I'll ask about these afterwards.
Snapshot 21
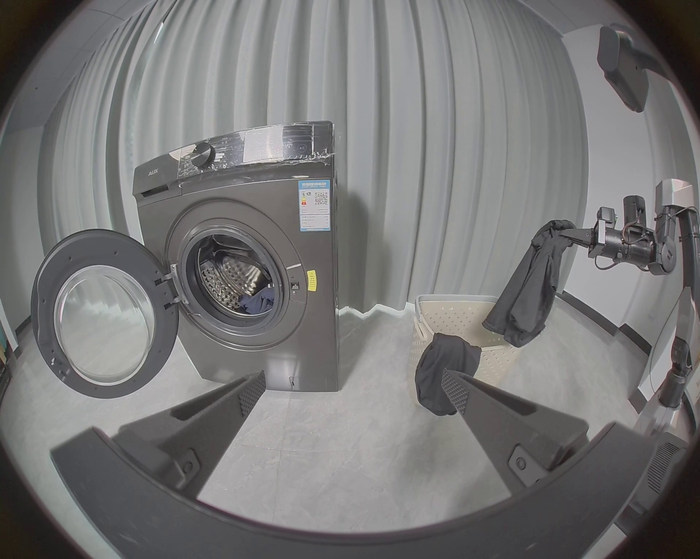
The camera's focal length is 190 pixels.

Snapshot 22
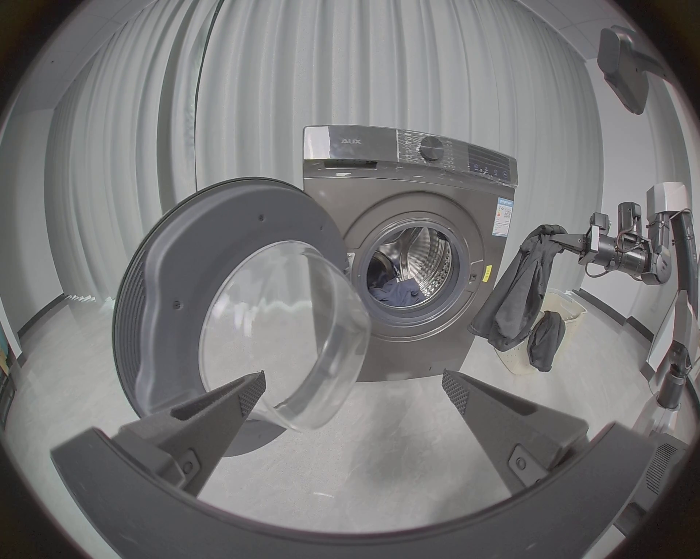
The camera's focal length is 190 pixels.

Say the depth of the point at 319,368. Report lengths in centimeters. 38.4 centimetres
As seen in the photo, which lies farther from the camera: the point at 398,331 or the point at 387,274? The point at 387,274
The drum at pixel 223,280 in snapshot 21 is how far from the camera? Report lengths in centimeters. 70.0 centimetres
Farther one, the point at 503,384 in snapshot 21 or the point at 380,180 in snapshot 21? The point at 380,180 in snapshot 21
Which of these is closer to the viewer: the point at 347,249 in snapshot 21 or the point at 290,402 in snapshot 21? The point at 290,402 in snapshot 21
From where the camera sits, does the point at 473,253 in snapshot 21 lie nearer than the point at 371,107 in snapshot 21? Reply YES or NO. NO
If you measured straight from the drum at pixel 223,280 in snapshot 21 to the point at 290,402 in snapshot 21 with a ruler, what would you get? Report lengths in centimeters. 55.8 centimetres
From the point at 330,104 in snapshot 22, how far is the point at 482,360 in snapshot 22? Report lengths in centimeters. 148.6 centimetres
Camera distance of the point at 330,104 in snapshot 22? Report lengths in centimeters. 73.6 centimetres
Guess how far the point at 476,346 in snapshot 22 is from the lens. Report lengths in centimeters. 85.9 centimetres
